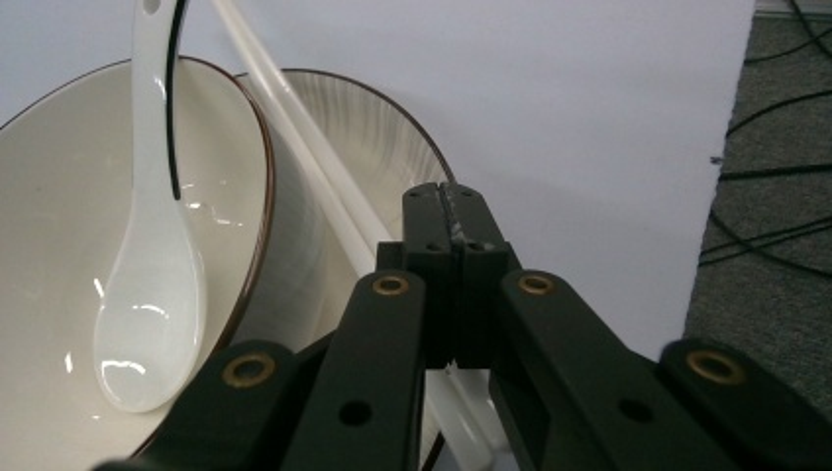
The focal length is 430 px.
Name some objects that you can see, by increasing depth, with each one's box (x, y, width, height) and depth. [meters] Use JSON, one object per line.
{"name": "white ceramic bowl", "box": [237, 71, 216, 392], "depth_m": 0.097}
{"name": "white ceramic spoon", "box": [92, 0, 114, 412], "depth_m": 0.128}
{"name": "white ceramic bowl", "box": [0, 61, 273, 408], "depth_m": 0.130}
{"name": "white chopstick", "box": [214, 0, 176, 277], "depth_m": 0.152}

